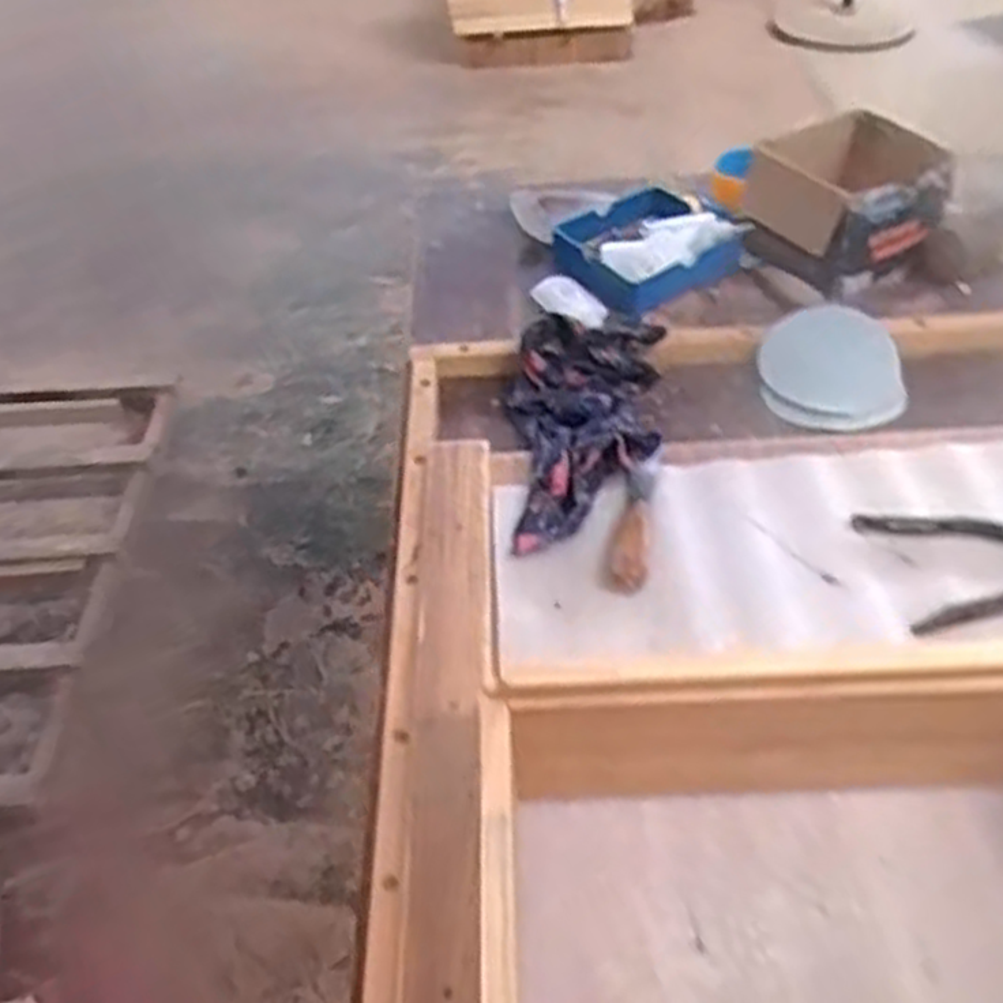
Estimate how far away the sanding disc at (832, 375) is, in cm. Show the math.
Endpoints: (756, 367), (902, 367)
Real size ≈ 12.6 cm
Apparent size = 902 − 756 = 146 px
Focal length ≈ 1040 px
Depth = focal length × real size ÷ apparent size = 1040 × 12.6 ÷ 146 = 89.8 cm
